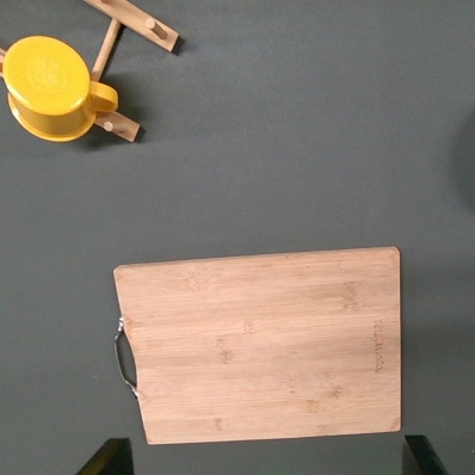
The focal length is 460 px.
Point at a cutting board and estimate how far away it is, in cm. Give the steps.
Pixel: (266, 346)
Edge pixels: (134, 355), (399, 338)
Apparent size = √((399 - 134)² + (355 - 338)²) = 266 px
True size ≈ 32.4 cm
Distance = focal length · true size / apparent size = 460 · 32.4 / 266 = 56.0 cm
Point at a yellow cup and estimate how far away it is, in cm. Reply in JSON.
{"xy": [54, 98], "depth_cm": 39.3}
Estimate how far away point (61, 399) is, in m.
0.595
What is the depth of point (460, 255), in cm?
53.8
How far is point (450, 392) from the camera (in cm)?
58.7
